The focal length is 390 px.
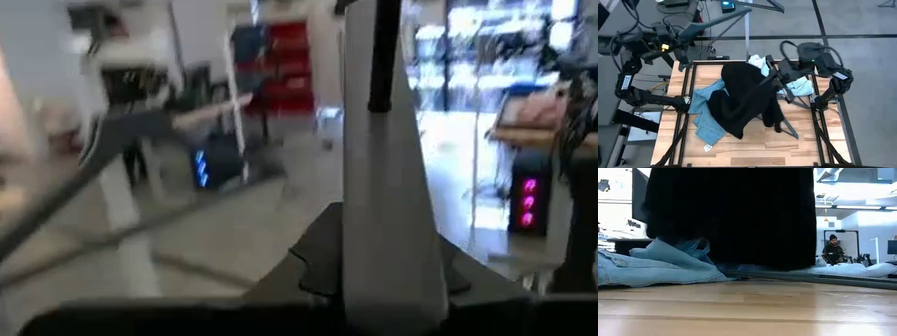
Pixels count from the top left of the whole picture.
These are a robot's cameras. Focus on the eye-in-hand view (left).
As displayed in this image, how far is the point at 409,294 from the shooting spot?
6.1 cm

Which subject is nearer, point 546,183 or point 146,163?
point 546,183

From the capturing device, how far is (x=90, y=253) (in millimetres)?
3167

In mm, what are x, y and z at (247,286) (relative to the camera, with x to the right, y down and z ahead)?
(-316, 751, 2490)

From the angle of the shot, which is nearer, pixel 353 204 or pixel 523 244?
pixel 353 204

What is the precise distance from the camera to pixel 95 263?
303.1 centimetres

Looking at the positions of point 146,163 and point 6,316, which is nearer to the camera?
point 6,316

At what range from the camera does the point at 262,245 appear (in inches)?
115.72

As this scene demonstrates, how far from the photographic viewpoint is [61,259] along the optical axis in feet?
10.24

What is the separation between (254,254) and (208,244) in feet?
1.51

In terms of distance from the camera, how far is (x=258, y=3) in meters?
4.31

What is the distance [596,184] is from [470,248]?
7.082 ft

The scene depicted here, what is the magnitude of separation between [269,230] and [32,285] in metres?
1.67

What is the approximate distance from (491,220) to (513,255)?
1.467ft

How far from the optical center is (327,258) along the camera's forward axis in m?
0.07

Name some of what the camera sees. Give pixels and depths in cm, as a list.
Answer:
- grey bar (389,177): 7.6 cm

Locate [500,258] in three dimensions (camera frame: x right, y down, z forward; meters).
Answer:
(1.283, 0.576, 2.365)

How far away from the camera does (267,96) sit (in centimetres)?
456.2
